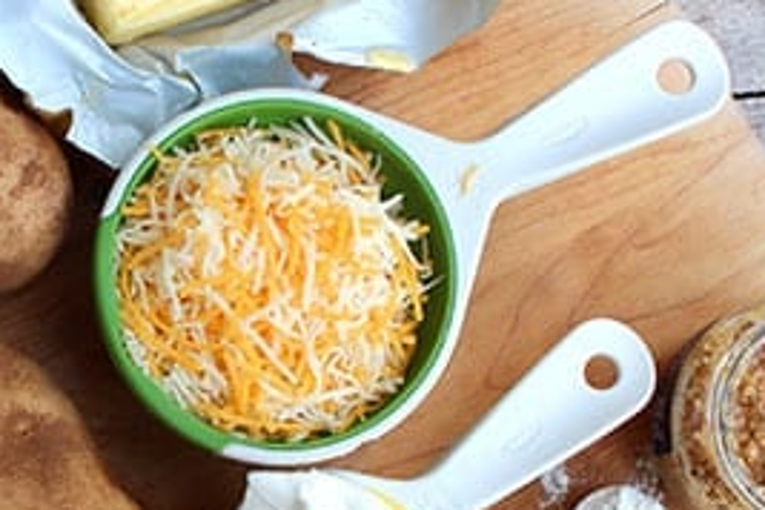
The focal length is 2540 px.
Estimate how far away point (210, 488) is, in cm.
65.9
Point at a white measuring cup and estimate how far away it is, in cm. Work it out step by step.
Location: (434, 199)
Edge pixels: (113, 359), (720, 55)
Size in pixels = sqrt((720 - 113)^2 + (359 - 55)^2) = 679 px
True size ≈ 17.4 cm
Distance from the camera = focal length * true size / size in pixels = 2540 * 17.4 / 679 = 65.1 cm
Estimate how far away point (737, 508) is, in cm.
63.2
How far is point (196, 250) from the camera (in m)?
0.627
